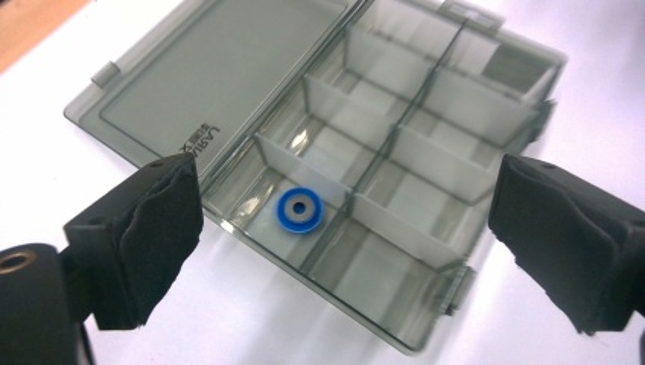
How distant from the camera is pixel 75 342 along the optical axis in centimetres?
4.6

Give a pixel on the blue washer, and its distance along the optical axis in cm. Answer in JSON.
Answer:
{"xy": [298, 210], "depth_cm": 20.5}

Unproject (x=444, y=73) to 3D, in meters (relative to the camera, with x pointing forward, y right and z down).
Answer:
(0.199, 0.074, -0.066)

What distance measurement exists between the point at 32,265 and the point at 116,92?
22.6cm

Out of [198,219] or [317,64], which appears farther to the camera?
[317,64]

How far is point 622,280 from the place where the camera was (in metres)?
0.060

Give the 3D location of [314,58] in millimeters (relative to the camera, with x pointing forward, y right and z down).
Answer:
(209, -5, -79)

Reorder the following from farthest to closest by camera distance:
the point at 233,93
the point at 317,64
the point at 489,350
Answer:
the point at 233,93 → the point at 317,64 → the point at 489,350

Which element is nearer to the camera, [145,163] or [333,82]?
[145,163]

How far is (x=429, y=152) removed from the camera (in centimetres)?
19.0

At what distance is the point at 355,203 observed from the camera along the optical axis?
7.10 inches

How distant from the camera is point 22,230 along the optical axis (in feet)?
0.685

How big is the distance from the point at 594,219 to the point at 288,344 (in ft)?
0.525

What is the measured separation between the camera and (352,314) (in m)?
0.157

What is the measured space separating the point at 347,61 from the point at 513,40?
0.110 meters

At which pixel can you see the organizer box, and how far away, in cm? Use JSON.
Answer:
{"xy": [426, 257], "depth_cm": 18.6}

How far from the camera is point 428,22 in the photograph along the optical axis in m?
0.228

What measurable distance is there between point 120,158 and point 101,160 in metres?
0.014

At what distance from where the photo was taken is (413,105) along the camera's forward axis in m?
0.204
